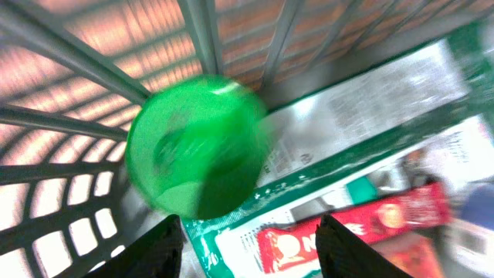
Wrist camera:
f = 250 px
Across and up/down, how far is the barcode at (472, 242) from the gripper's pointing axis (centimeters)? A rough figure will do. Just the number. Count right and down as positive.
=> [+17, +8]
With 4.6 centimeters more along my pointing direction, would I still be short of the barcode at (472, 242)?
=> yes
